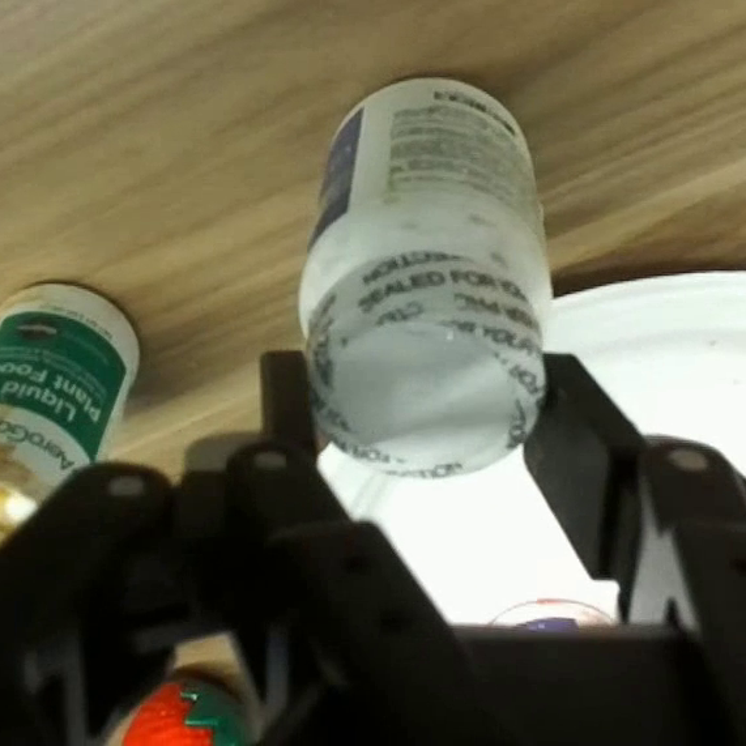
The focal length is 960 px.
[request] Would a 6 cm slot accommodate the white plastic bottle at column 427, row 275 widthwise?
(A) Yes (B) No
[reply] A
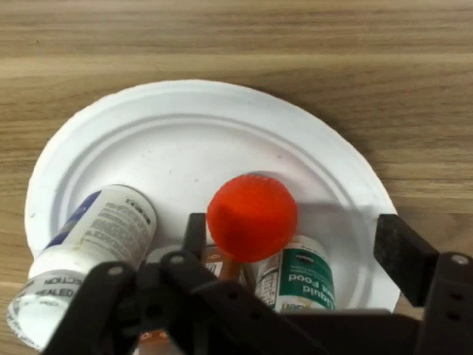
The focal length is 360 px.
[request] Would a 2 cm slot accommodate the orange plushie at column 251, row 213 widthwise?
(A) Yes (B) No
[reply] B
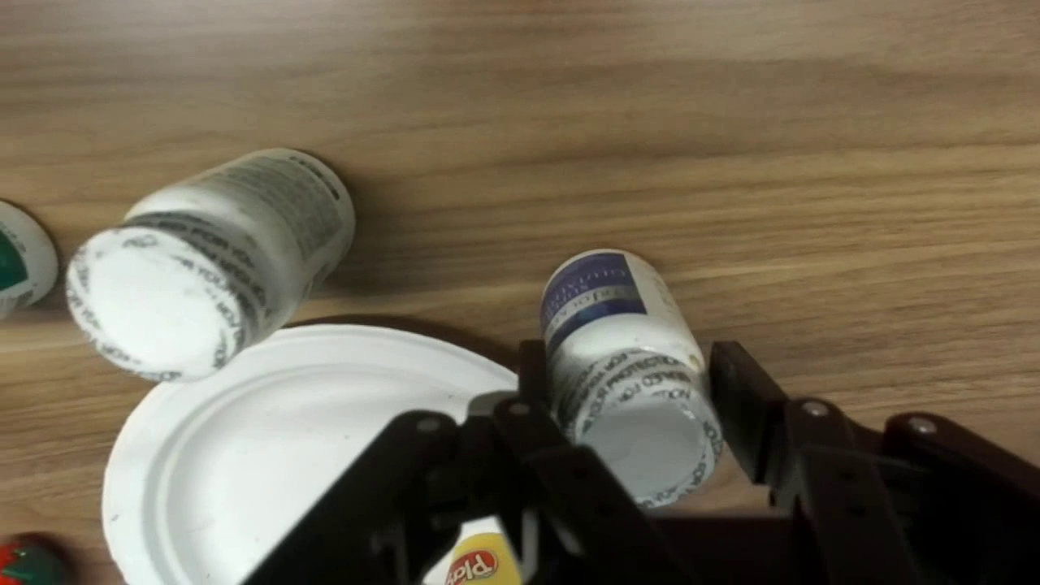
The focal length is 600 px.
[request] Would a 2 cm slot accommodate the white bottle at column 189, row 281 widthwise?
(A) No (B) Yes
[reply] A
